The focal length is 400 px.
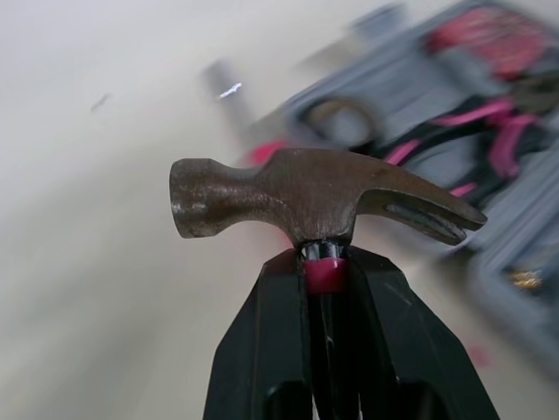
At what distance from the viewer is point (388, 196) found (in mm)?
100

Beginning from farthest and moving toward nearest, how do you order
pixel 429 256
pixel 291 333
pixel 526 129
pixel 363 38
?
pixel 363 38 → pixel 526 129 → pixel 429 256 → pixel 291 333

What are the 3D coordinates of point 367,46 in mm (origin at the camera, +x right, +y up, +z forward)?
(56, 105, 256)

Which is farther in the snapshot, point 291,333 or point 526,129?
point 526,129

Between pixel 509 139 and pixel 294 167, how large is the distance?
0.556ft

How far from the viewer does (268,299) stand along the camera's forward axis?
0.240 ft

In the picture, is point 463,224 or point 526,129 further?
point 526,129

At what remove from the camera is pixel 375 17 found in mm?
290

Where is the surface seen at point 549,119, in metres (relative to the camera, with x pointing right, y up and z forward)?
(0.156, 0.052, 0.225)

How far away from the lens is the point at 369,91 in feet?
0.789

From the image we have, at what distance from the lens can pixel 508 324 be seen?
0.168 meters

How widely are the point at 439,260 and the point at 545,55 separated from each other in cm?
17.7

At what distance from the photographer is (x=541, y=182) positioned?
0.663 ft

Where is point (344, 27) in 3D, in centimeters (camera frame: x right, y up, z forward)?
(4.7, 13.2, 28.8)

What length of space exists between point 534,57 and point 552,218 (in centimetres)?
12.3

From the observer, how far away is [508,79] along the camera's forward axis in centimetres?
24.5

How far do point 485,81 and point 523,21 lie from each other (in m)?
0.072

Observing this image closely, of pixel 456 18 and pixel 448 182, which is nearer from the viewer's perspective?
pixel 448 182

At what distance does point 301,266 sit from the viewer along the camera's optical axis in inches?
3.49

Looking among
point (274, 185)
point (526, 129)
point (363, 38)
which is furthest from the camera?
point (363, 38)

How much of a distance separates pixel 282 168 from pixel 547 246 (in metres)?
0.159

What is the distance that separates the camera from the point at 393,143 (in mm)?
210

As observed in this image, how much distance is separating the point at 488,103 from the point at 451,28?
70 millimetres
